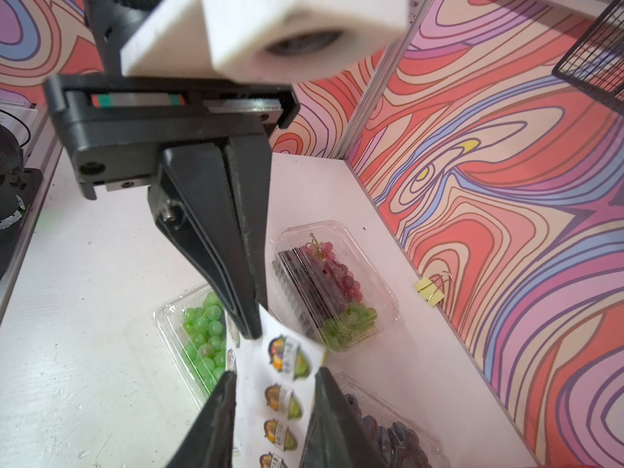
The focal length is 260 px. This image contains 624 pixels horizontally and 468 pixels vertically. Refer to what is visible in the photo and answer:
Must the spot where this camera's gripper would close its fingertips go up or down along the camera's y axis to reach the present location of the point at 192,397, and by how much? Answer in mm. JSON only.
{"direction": "down", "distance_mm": 135}

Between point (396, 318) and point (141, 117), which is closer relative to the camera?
point (141, 117)

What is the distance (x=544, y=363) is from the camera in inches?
19.09

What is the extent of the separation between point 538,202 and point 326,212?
14.88 inches

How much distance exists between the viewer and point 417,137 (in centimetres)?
68.5

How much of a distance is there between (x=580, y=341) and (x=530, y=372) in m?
0.09

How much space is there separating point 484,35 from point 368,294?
529mm

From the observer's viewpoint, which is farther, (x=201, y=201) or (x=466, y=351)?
(x=466, y=351)

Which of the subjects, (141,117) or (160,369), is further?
(160,369)

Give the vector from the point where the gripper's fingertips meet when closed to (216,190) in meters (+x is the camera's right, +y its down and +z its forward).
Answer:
(-0.027, -0.067, 0.009)

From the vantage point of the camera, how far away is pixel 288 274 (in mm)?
431

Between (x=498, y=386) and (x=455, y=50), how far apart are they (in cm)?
64.0

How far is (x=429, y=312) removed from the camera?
1.890 ft

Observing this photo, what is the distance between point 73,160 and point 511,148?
2.098ft

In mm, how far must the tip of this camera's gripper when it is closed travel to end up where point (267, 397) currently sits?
33

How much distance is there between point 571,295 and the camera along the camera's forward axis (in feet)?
1.51

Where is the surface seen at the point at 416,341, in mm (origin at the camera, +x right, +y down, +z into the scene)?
(188, 185, 514)

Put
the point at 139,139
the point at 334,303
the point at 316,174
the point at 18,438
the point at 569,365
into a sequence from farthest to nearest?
the point at 316,174, the point at 569,365, the point at 334,303, the point at 18,438, the point at 139,139

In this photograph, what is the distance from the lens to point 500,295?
53.6 centimetres

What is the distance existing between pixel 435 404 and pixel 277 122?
48.3cm

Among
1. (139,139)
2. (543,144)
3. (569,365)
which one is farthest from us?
(543,144)

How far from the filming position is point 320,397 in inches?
3.34

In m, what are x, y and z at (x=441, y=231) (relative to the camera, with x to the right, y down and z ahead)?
(0.284, -0.005, 0.632)

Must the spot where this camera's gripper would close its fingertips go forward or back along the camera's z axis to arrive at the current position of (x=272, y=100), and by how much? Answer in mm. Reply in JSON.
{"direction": "forward", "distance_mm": 41}

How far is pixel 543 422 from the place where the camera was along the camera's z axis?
485 mm

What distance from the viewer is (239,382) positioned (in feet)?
0.43

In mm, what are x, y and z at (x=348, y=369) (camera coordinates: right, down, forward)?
(54, 198, 422)
